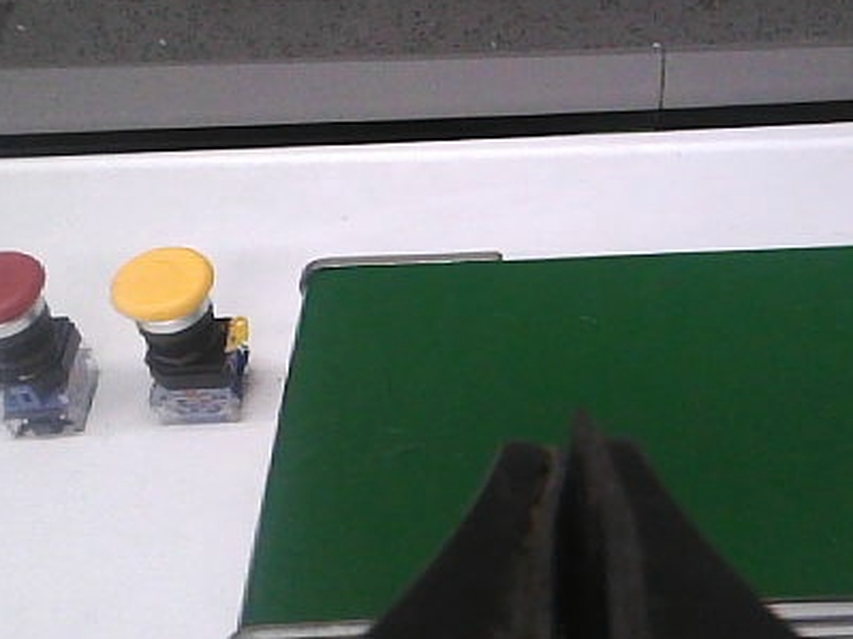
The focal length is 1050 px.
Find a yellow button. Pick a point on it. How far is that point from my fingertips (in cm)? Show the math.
Where the fingertips would meet: pixel (560, 572), depth ≈ 11.6 cm
Yellow button: pixel (161, 285), depth ≈ 40.2 cm
Ahead = object depth - fingertip depth = 40.2 - 11.6 = 28.6 cm
Right of the fingertips ≈ -15.2 cm
Down from the fingertips ≈ -2.8 cm
Total distance = √(ahead² + right² + down²) = √(28.6² + (-15.2)² + (-2.8)²) = 32.5 cm
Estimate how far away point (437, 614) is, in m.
0.08
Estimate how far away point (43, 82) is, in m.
0.55
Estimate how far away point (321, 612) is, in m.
0.31
